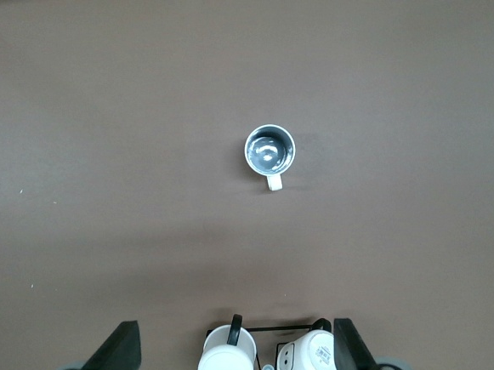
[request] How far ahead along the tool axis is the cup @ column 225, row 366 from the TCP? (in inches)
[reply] I'd say 12.5 in.
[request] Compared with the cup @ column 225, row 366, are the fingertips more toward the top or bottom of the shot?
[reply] The fingertips are closer to the top edge than the cup @ column 225, row 366.
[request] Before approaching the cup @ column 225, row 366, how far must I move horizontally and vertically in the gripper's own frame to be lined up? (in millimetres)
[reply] Go 38 mm to the left and 227 mm down.
